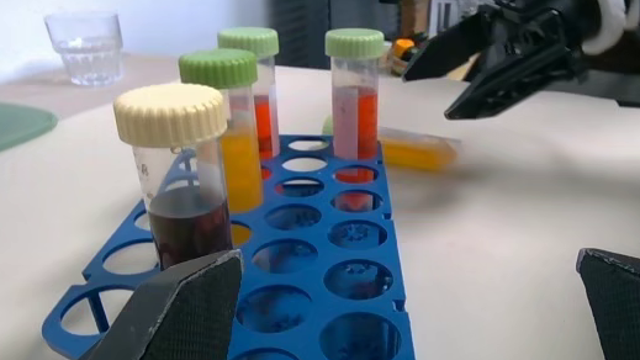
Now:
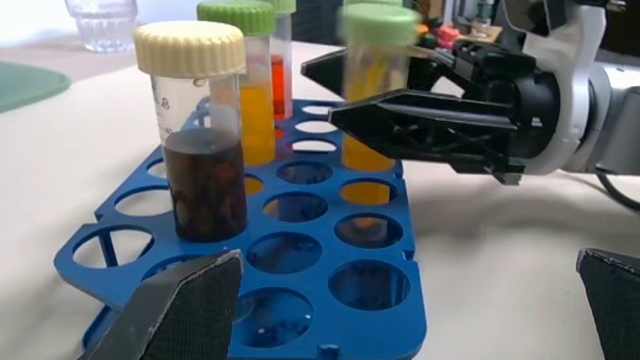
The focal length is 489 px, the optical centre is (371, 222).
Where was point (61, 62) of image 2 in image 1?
[47, 98]
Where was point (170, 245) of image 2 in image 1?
hidden
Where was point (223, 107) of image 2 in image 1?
[206, 165]
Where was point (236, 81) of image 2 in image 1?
[216, 140]
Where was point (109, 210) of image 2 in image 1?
[97, 269]
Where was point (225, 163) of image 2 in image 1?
[209, 223]
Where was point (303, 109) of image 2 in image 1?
[291, 145]
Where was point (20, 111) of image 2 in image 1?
[7, 154]
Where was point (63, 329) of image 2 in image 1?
out of view
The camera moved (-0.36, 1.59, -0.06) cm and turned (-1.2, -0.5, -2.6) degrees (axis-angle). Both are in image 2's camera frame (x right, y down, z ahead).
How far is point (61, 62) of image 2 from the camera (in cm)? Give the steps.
In image 1: (47, 98)
Lens distortion: too large to triangulate
Depth ≈ 60.9 cm
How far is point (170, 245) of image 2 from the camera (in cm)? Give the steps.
In image 1: hidden, so can't triangulate
Depth ≈ 18.7 cm
